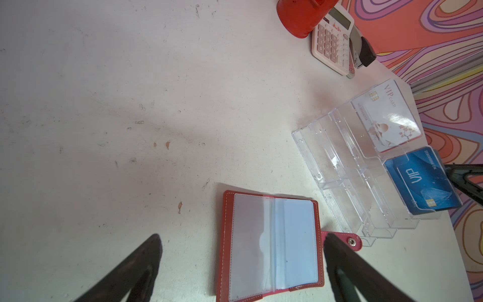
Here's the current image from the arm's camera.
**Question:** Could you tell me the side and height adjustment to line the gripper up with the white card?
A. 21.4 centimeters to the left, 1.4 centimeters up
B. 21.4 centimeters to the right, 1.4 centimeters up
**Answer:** B

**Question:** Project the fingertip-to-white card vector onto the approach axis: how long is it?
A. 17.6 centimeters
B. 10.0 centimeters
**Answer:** A

